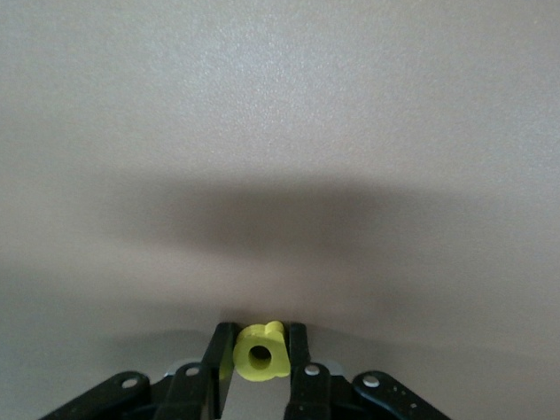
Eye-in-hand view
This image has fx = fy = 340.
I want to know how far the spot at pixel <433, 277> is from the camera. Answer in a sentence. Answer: Along the camera's viewing axis, the spot at pixel <433, 277> is 150mm out.
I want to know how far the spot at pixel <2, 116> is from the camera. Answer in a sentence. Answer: Along the camera's viewing axis, the spot at pixel <2, 116> is 138mm out.
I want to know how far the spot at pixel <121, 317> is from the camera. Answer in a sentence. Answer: Along the camera's viewing axis, the spot at pixel <121, 317> is 155mm out.
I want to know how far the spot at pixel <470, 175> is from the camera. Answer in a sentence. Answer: Along the camera's viewing axis, the spot at pixel <470, 175> is 141mm out.
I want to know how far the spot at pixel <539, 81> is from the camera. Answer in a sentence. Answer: Along the camera's viewing axis, the spot at pixel <539, 81> is 134mm out.
